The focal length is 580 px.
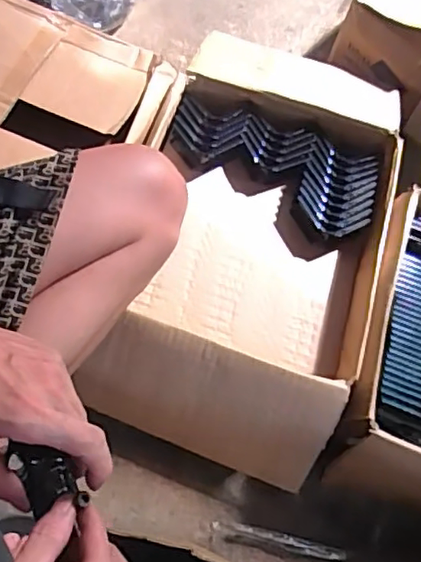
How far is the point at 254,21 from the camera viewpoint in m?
0.927

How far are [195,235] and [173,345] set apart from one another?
0.153 m

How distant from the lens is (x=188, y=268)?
66.3cm

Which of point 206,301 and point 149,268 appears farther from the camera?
point 206,301

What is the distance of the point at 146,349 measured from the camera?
585 millimetres

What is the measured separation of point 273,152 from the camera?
71.5 centimetres

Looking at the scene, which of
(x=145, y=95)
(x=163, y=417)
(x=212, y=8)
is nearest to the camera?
(x=163, y=417)

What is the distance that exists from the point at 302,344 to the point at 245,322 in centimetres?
6.5

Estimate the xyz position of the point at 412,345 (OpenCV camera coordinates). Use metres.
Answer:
(0.207, 0.065, 0.656)

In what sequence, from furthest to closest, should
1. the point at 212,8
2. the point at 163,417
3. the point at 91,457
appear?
the point at 212,8, the point at 163,417, the point at 91,457

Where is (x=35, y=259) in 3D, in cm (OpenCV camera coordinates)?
(-14.7, -1.8, 46.7)

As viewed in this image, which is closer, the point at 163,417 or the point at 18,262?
the point at 18,262

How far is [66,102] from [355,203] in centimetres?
36.1

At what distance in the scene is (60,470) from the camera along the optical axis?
39.4cm

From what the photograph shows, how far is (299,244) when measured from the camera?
0.704 meters

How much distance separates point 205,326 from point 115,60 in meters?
0.348

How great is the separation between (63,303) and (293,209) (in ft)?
1.105

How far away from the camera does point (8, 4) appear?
27.25 inches

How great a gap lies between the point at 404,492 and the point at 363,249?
10.29 inches

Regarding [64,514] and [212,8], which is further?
[212,8]

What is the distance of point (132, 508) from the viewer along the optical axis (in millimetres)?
639

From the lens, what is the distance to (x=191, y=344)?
0.580 metres

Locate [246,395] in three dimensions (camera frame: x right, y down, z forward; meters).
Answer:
(0.031, 0.113, 0.600)
